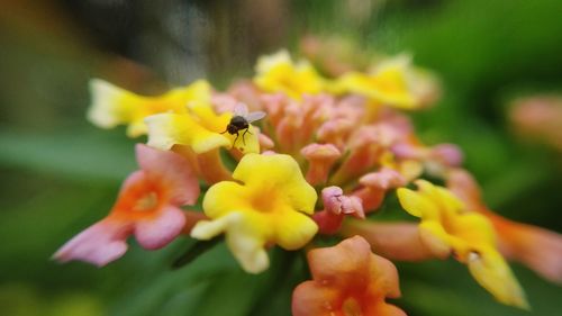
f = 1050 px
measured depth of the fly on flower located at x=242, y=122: 6.1 cm.
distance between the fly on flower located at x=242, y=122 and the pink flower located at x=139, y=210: 0.8 cm.
